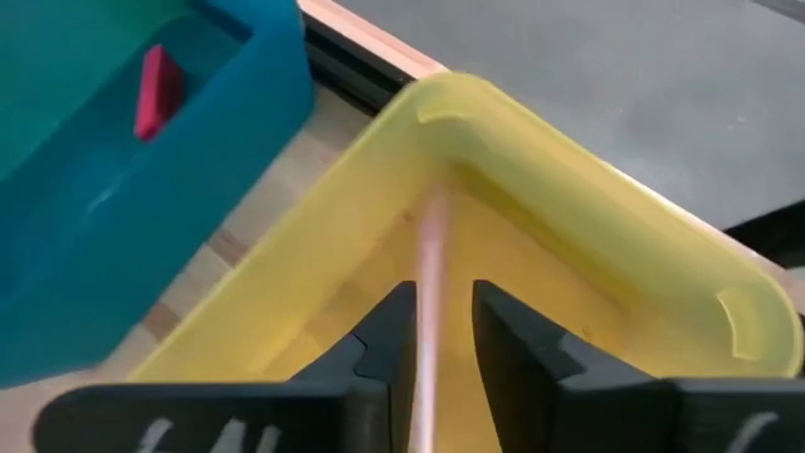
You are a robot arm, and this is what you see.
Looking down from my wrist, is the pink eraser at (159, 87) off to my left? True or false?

true

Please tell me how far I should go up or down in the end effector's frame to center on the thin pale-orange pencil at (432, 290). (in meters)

down 0.032 m

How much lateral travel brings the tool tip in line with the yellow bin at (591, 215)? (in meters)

right 0.052 m

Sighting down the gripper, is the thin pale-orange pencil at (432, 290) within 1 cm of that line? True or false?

false

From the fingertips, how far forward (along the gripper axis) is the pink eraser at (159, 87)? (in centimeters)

10.7 cm

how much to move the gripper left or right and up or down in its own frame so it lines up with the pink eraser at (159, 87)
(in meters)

left 0.129 m, then up 0.051 m

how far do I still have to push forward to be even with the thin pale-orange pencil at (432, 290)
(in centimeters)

6.1 cm

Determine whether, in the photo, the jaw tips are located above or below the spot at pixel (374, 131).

below

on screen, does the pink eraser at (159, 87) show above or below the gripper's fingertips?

above

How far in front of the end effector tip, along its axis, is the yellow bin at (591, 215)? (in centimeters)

3.6 cm

